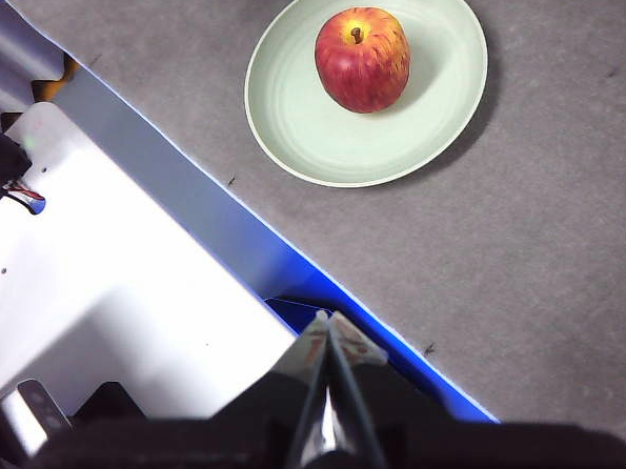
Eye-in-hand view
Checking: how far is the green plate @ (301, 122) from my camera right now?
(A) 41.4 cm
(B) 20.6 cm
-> A
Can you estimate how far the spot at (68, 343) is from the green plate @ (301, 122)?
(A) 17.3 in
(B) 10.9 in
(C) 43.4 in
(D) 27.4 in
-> B
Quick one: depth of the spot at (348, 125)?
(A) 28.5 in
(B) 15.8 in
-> B
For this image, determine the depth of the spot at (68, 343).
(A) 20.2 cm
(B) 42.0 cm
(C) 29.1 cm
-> B
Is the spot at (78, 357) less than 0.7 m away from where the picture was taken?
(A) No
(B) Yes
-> B
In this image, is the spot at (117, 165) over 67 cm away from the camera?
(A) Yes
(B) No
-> B
